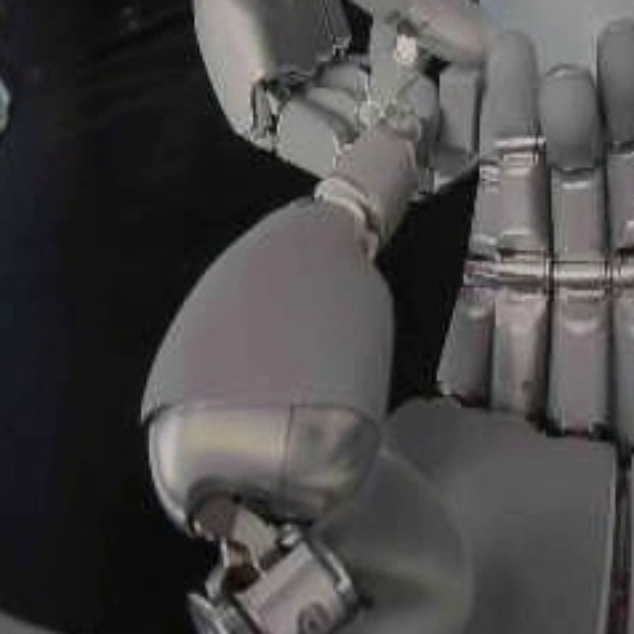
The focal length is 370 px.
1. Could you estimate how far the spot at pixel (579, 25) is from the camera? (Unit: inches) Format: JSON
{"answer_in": 6.5}
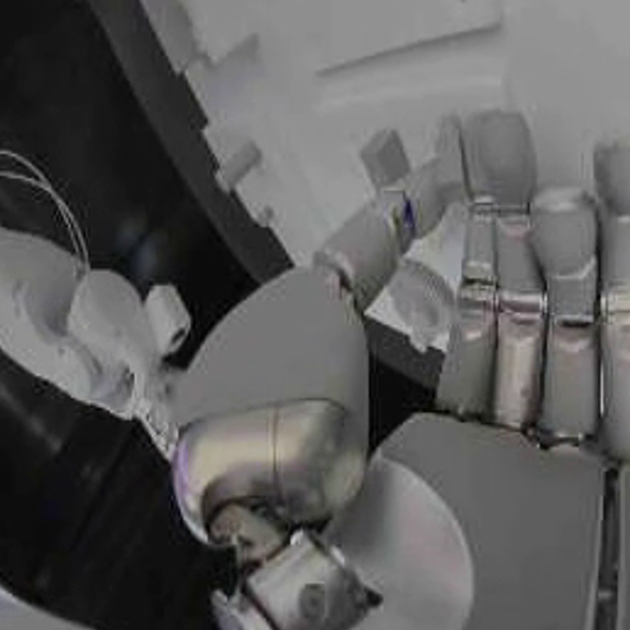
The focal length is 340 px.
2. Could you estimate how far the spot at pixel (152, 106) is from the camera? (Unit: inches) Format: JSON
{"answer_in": 19.9}
